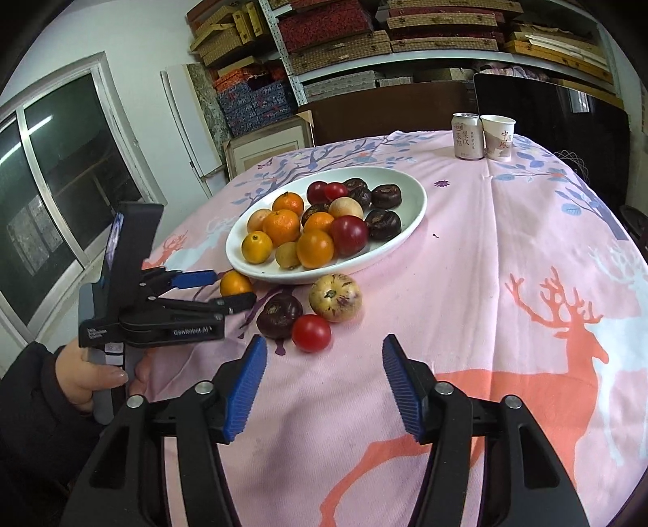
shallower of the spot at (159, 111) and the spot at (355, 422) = spot at (355, 422)
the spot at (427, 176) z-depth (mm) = 369
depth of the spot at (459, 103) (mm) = 830
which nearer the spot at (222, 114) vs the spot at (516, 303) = spot at (516, 303)
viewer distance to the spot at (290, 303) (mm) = 209
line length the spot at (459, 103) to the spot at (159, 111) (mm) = 1622
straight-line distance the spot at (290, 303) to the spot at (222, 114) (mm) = 1776
